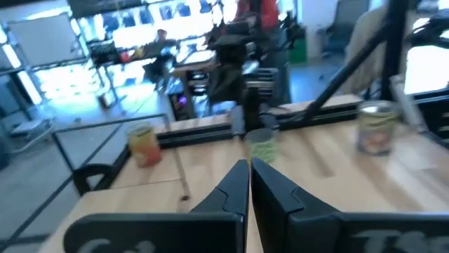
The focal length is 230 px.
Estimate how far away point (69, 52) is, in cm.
325.7
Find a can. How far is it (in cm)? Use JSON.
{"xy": [377, 112], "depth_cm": 43.2}
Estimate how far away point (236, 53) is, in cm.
43.8
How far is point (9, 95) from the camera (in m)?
3.142
